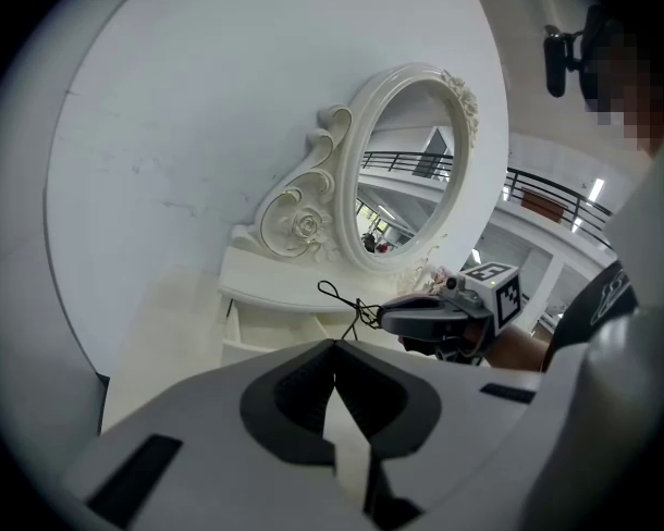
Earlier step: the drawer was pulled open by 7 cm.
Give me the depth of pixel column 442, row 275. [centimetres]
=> 65.1
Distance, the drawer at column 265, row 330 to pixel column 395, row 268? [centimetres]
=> 44.3
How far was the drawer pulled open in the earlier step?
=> 7 cm
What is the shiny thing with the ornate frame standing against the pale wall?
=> A mirror
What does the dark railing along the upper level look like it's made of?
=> It looks like it's made of metal.
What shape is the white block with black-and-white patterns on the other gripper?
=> It is shaped like a cube.
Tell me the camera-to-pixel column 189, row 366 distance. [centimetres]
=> 15.0
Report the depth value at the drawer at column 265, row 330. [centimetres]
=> 26.6
